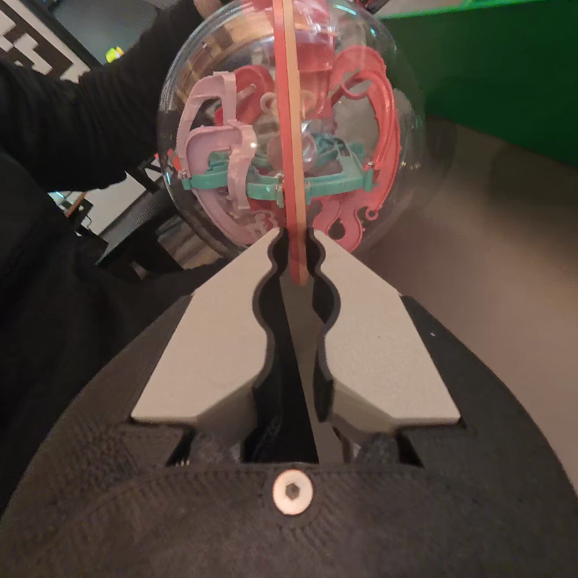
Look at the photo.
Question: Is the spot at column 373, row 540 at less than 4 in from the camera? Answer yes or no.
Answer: yes

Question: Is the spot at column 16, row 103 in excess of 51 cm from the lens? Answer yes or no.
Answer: no

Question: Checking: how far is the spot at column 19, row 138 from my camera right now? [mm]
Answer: I'd estimate 344 mm.

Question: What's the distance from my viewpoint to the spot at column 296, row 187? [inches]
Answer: Looks like 5.0 in.

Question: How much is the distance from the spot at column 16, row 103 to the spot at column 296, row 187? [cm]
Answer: It's about 38.6 cm.

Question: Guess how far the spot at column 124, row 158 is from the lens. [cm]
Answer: I'd estimate 42.6 cm.

